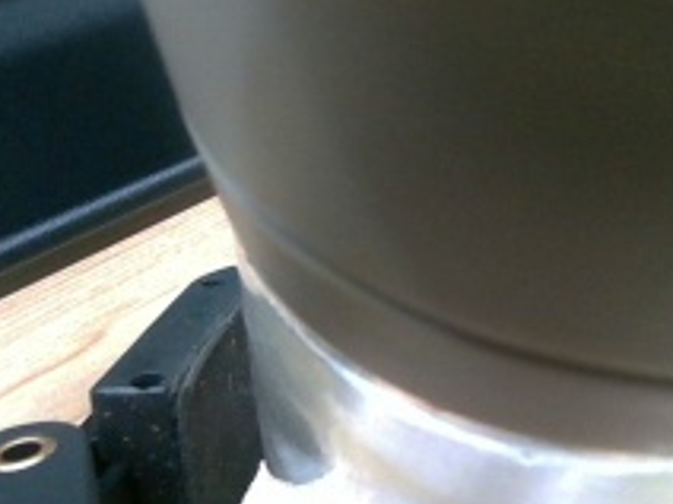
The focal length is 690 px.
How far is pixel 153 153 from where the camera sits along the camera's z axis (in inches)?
7.19

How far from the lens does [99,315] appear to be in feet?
0.485

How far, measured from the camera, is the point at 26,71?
207 mm

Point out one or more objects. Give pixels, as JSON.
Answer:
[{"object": "jar", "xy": [623, 128]}]

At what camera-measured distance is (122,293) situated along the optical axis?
0.152 m

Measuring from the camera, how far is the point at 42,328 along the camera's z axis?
0.486 feet

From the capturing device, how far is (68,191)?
0.174 meters

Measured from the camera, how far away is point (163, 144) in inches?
7.29
